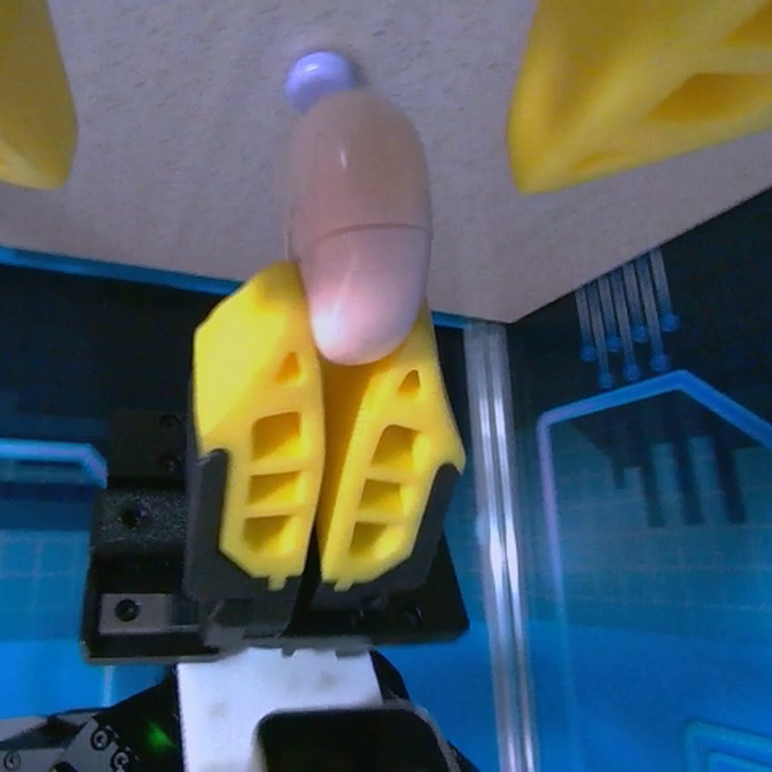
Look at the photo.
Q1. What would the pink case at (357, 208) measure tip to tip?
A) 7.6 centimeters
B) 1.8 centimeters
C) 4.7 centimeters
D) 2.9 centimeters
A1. C)

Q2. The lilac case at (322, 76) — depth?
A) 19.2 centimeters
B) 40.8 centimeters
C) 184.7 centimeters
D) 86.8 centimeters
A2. B)

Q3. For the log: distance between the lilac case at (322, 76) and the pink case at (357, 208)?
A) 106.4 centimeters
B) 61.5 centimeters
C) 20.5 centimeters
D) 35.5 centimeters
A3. D)

